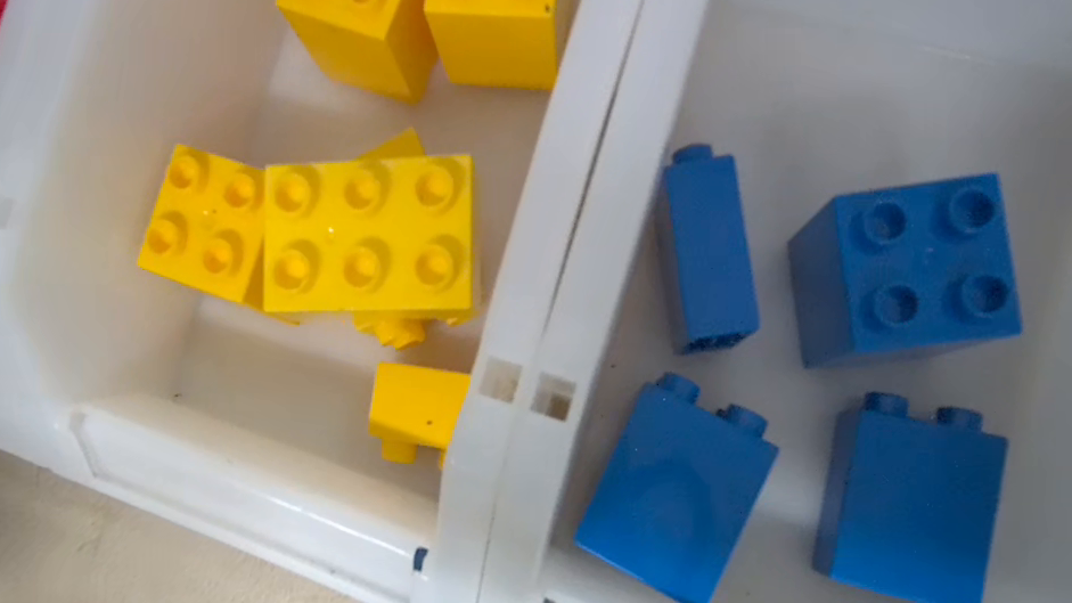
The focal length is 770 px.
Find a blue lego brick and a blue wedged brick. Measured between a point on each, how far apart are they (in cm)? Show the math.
Blue lego brick: pixel (903, 258), depth: about 16.0 cm
Blue wedged brick: pixel (698, 210), depth: about 17.5 cm
Gap across the image: about 3.9 cm
Depth gap = 17.5 - 16.0 = 1.5 cm
Distance = sqrt(gap across the image^2 + depth gap^2) = sqrt(3.9^2 + 1.5^2) = 4.2 cm
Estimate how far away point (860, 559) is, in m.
0.177
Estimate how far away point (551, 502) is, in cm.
13.6
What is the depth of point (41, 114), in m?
0.166
